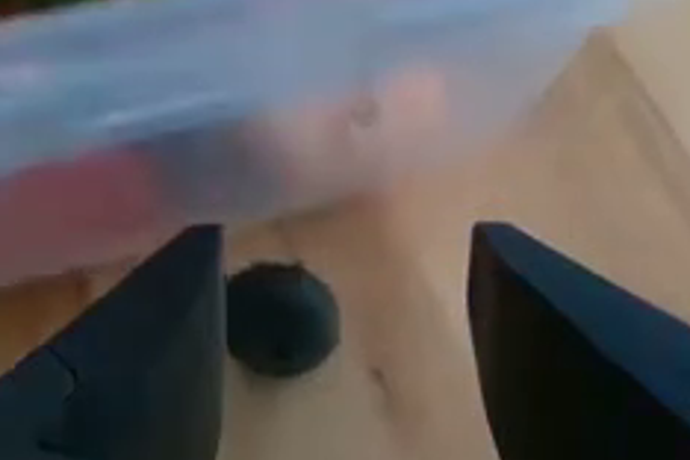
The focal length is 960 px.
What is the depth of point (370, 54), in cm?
8.0
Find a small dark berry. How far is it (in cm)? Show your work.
Pixel: (281, 302)
Edge pixels: (283, 263), (283, 375)
Apparent size = 375 - 263 = 112 px
Physical size: about 1.4 cm
Distance from the camera = focal length * physical size / apparent size = 960 * 1.4 / 112 = 12.0 cm
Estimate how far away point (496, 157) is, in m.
0.141
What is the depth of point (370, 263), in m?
0.132
